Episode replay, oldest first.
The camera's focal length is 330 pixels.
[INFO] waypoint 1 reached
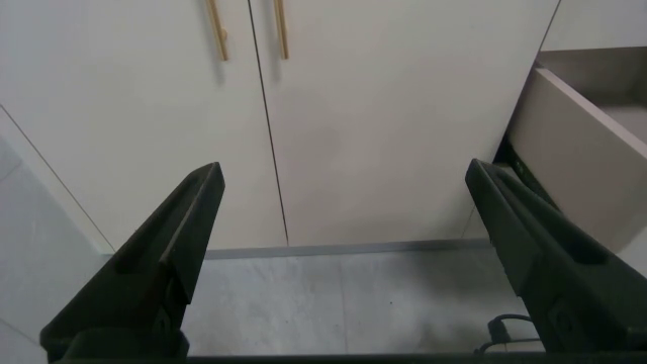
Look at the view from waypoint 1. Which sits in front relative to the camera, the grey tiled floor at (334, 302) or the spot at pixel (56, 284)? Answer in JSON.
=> {"value": "spot at pixel (56, 284)"}
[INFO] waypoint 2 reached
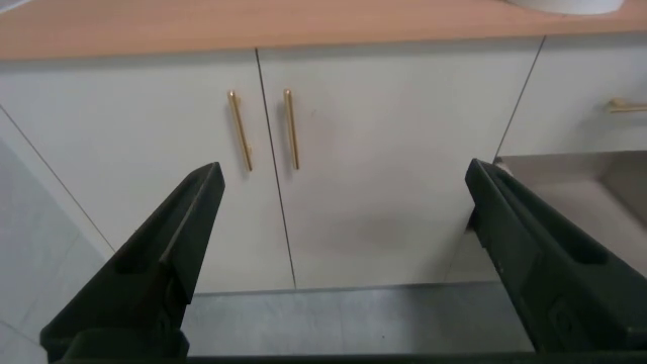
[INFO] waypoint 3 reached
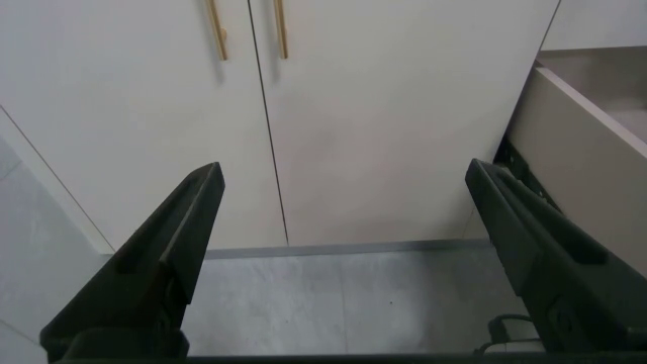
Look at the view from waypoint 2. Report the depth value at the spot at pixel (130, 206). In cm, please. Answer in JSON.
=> {"value_cm": 63}
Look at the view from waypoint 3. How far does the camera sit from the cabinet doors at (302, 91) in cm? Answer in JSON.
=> {"value_cm": 50}
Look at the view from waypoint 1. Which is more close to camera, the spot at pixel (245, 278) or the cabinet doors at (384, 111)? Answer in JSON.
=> {"value": "cabinet doors at (384, 111)"}
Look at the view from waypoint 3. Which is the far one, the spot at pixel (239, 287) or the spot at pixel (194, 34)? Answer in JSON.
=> {"value": "spot at pixel (239, 287)"}
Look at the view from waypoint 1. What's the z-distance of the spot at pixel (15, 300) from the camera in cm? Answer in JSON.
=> {"value_cm": 55}
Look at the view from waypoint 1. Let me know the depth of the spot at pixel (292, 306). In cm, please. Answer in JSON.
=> {"value_cm": 77}
